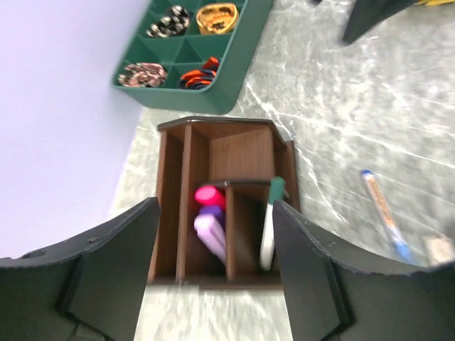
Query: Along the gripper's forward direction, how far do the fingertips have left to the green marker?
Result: Roughly 9.4 cm.
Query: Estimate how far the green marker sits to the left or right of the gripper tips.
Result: 5.8 cm right.
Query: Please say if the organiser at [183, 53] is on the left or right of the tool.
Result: Left.
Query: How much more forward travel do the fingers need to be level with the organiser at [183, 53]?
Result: Roughly 40.1 cm.
